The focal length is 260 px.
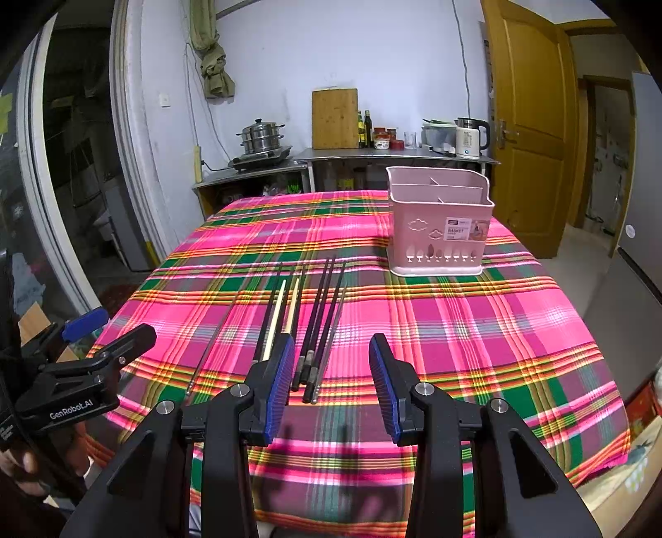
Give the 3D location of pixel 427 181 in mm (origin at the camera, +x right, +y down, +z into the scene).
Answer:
(154, -154, 363)

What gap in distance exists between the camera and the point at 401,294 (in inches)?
12.74

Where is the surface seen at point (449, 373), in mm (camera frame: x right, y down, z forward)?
(118, 93, 218)

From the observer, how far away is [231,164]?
1.313 metres

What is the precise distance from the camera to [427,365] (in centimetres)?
23.0

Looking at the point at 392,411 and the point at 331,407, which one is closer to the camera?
the point at 392,411

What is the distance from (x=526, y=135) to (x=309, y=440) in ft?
6.035

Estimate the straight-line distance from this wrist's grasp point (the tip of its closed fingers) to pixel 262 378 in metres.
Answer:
0.051

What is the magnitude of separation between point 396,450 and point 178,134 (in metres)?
1.661

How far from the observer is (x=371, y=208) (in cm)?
58.1

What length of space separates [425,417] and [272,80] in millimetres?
1979

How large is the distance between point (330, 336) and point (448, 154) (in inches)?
55.64

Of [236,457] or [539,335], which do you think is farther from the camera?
[539,335]

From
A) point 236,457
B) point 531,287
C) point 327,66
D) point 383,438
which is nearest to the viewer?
point 236,457

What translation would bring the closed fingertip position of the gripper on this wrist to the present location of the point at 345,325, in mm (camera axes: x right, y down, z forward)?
(17, 18, 159)

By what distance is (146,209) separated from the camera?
3.650ft

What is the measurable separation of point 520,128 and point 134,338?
186.1 centimetres

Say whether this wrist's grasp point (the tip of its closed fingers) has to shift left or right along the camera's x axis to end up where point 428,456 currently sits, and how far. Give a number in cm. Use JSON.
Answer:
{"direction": "right", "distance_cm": 2.4}

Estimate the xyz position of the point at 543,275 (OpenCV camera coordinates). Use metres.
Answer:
(0.354, -0.006, 0.311)

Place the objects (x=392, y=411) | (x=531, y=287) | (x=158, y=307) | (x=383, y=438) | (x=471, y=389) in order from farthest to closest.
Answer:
(x=158, y=307)
(x=531, y=287)
(x=471, y=389)
(x=383, y=438)
(x=392, y=411)

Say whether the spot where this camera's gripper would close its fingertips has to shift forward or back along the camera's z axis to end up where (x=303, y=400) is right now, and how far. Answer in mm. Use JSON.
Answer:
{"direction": "forward", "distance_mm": 85}

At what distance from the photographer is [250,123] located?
5.095ft

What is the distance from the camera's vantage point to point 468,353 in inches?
9.21

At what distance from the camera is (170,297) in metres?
0.369

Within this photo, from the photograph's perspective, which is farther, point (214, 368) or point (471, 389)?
point (214, 368)

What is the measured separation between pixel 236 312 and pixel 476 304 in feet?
1.043

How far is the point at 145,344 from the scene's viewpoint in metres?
0.141
